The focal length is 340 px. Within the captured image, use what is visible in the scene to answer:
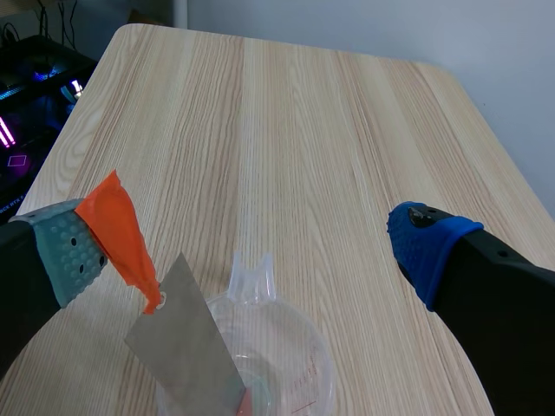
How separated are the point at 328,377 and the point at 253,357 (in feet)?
0.199

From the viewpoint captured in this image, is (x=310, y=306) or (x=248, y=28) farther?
(x=248, y=28)

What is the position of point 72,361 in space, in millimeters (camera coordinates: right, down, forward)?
(-153, 114, 244)

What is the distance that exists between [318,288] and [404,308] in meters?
0.082

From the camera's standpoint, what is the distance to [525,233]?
1.309ft

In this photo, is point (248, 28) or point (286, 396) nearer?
point (286, 396)

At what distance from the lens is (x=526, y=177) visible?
67.2 centimetres

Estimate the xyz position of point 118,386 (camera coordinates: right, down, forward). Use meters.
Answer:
(-0.117, 0.129, 0.239)

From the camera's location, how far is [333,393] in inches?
10.21

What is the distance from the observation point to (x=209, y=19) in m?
0.862

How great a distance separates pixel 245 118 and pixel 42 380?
1.128 ft

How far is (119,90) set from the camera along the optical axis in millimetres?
444

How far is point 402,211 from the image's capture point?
10.5 cm

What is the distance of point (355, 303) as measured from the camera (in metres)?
0.310

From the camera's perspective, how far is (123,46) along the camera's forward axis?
0.510m

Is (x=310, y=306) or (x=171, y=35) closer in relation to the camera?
(x=310, y=306)

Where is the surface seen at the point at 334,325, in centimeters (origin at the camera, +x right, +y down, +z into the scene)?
(4.5, 10.4, 29.4)

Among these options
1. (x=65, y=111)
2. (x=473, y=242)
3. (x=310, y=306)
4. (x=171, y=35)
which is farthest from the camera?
(x=65, y=111)

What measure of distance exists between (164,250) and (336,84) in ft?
1.251

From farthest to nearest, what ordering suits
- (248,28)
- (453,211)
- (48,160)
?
(248,28) → (453,211) → (48,160)

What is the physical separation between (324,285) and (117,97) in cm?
35.3

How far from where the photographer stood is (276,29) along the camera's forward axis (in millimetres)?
776

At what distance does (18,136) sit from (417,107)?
104.4 centimetres
